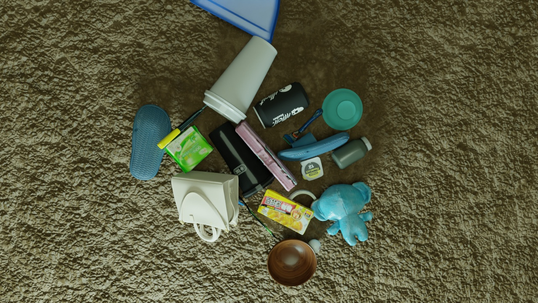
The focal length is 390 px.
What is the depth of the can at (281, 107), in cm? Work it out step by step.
Opposite edges: (258, 117), (306, 92)
Actual span across the view ~ 15.2 cm
Apparent span = sqrt((306 - 258)**2 + (117 - 92)**2) = 54 px
Depth = focal length * actual span / apparent span = 390 * 15.2 / 54 = 109.8 cm
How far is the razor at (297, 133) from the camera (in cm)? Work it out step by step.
Opposite edges: (320, 108), (286, 142)
Actual span across the view ~ 14.1 cm
Apparent span = sqrt((320 - 286)**2 + (142 - 108)**2) = 48 px
Depth = focal length * actual span / apparent span = 390 * 14.1 / 48 = 114.6 cm
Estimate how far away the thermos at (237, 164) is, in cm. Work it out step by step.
Opposite edges: (219, 127), (261, 190)
Actual span across the view ~ 21.5 cm
Apparent span = sqrt((261 - 219)**2 + (190 - 127)**2) = 76 px
Depth = focal length * actual span / apparent span = 390 * 21.5 / 76 = 110.3 cm
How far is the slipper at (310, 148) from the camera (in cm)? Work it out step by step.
Opposite edges: (280, 159), (349, 138)
Actual span across the view ~ 20.5 cm
Apparent span = sqrt((349 - 280)**2 + (159 - 138)**2) = 72 px
Depth = focal length * actual span / apparent span = 390 * 20.5 / 72 = 111.0 cm
